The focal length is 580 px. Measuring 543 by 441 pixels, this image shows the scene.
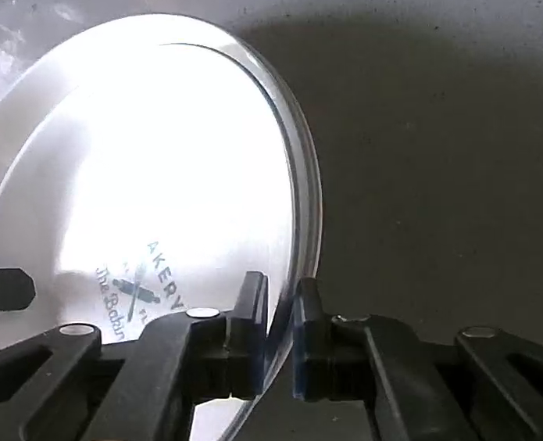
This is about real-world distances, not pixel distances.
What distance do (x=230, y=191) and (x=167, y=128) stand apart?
4.2 cm

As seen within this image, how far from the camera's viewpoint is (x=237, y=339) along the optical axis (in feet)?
0.335

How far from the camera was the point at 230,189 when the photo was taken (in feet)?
0.614

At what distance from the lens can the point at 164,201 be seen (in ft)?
0.688

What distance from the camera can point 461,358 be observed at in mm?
87

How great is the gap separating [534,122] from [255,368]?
16.2 centimetres

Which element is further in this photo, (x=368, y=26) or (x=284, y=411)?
(x=368, y=26)

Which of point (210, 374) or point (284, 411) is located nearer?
point (210, 374)

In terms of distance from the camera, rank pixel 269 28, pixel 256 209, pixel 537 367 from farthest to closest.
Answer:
pixel 269 28, pixel 256 209, pixel 537 367

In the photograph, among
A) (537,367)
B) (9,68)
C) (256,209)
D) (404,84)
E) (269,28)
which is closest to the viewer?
(537,367)

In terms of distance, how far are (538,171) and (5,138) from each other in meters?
0.225

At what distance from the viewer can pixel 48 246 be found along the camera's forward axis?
0.787ft

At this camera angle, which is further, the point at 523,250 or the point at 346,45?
the point at 346,45

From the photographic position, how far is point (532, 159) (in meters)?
0.204

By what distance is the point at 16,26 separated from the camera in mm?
364

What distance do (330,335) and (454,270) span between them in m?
0.117

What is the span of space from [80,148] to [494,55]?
7.03 inches

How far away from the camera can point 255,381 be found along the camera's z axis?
0.101m

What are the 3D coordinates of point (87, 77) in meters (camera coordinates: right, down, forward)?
(-0.078, -0.059, 0.229)

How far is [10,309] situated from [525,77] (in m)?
0.226

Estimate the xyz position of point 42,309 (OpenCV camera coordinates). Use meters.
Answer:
(-0.096, 0.039, 0.231)

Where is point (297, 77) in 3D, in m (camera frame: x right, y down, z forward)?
(0.012, -0.065, 0.257)

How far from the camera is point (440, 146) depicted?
0.221 m
